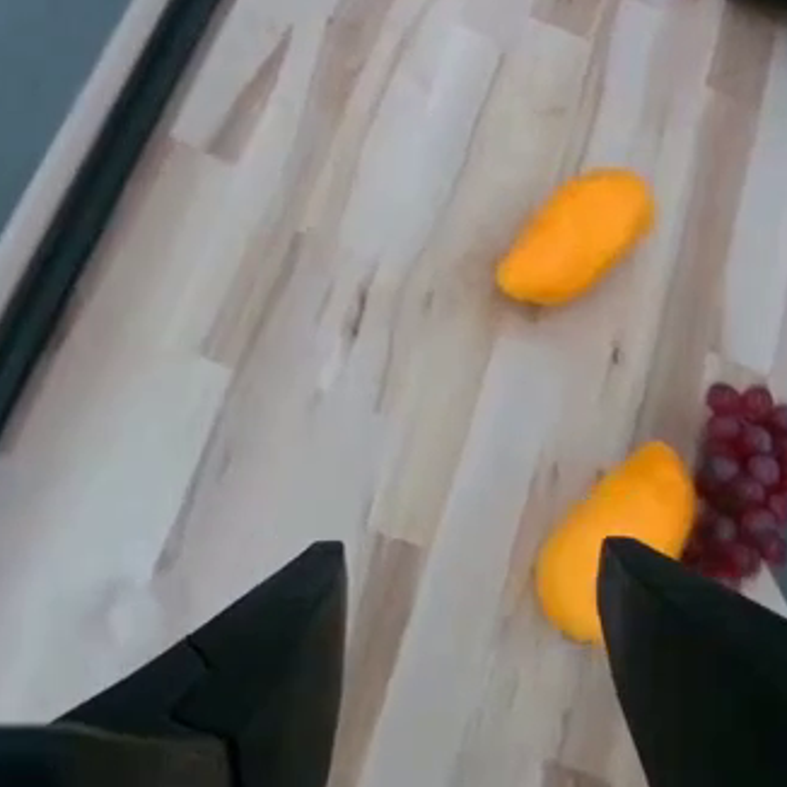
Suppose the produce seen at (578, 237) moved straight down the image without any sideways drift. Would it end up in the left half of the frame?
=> no
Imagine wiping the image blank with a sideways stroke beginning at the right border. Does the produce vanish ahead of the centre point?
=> yes
